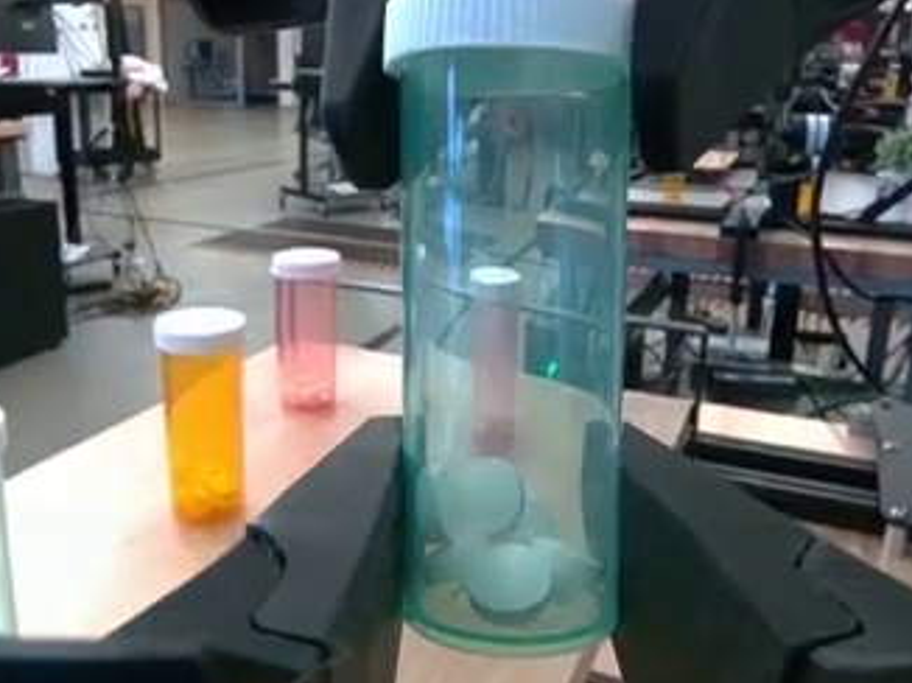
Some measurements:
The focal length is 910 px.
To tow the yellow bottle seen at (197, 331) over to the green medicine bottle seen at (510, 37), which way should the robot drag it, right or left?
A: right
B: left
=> A
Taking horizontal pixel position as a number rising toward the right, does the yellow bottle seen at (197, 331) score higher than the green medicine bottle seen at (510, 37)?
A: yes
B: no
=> B
